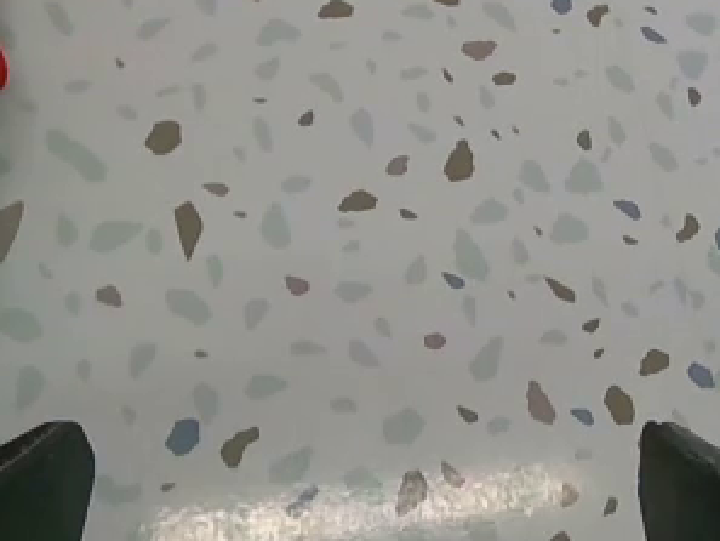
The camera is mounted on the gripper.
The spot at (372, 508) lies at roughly 15.1in from the camera.
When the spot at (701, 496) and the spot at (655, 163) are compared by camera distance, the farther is the spot at (655, 163).
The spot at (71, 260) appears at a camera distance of 15.5in.
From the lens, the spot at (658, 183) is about 19.2in away.
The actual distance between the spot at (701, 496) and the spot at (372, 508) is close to 11.0in.
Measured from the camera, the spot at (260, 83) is 17.7in away.
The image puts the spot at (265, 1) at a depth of 18.4in.
